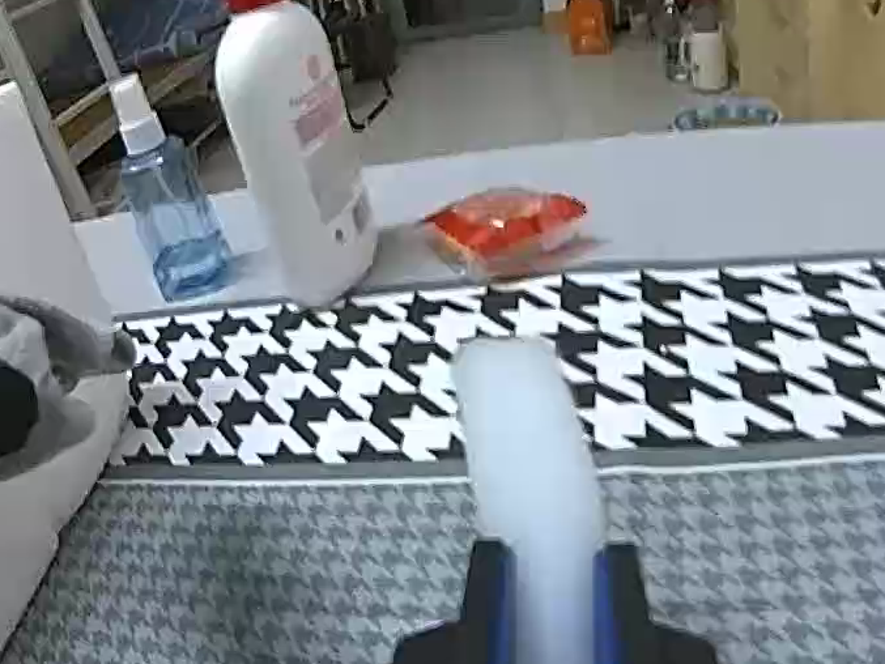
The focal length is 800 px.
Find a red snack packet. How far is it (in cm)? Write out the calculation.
Location: (506, 229)
Edges: (433, 235), (584, 222)
Size in pixels = √((584 - 433)² + (235 - 222)²) = 152 px
Actual size ≈ 7.6 cm
Distance = focal length · actual size / size in pixels = 800 · 7.6 / 152 = 40.0 cm
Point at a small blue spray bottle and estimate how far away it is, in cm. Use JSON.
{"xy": [166, 216], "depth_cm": 39.7}
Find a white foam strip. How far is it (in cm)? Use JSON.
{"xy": [532, 464], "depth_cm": 13.8}
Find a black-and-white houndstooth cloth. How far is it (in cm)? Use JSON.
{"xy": [813, 360], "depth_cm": 30.2}
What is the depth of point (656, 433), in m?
0.282
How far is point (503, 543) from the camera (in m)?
0.119
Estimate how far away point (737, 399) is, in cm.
29.0
